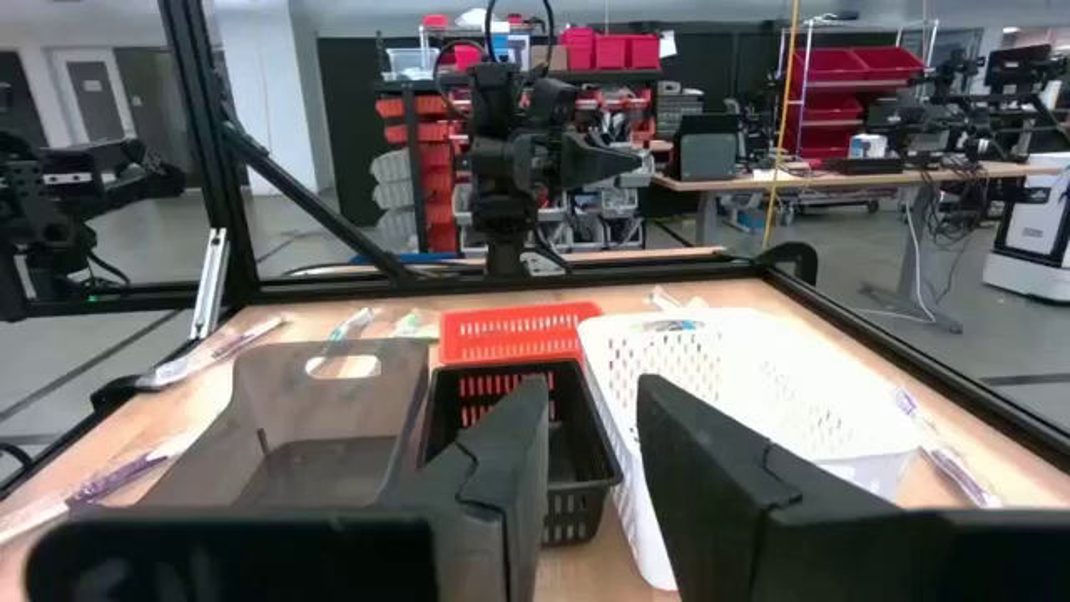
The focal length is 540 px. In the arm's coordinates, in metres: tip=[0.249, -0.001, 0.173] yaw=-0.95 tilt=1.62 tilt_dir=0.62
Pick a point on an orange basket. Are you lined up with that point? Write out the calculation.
Orange basket: pixel (525, 333)
Spot straight below the gripper: below the image
Error right in the image ≈ -0.028 m
Error up in the image ≈ 0.346 m
Image right, in the arm's axes = (cos(yaw), sin(yaw)) = (cos(-0.95), sin(-0.95)) = (0.582, -0.813)
Image up, in the arm's axes = (-sin(yaw), cos(yaw)) = (0.813, 0.582)
Move = error right × image right + error up × image up = -0.028 × (0.582, -0.813) + 0.346 × (0.813, 0.582) = (0.265, 0.224) m
Goal = tip + move = (0.249, -0.001) + (0.265, 0.224) = (0.514, 0.223) m
Distance to move = √(0.265² + 0.224²) = 0.347 m
Lined up (within 0.02 m)? 0.347 ≥ 0.02, so no
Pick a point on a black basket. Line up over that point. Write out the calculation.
Black basket: pixel (470, 387)
Spot straight below the gripper: below the image
Error right in the image ≈ -0.070 m
Error up in the image ≈ 0.282 m
Image right, in the arm's axes = (cos(yaw), sin(yaw)) = (cos(-0.95), sin(-0.95)) = (0.582, -0.813)
Image up, in the arm's axes = (-sin(yaw), cos(yaw)) = (0.813, 0.582)
Move = error right × image right + error up × image up = -0.070 × (0.582, -0.813) + 0.282 × (0.813, 0.582) = (0.189, 0.221) m
Goal = tip + move = (0.249, -0.001) + (0.189, 0.221) = (0.438, 0.220) m
Distance to move = √(0.189² + 0.221²) = 0.291 m
Lined up before moving (within 0.02 m)? 0.291 ≥ 0.02, so no
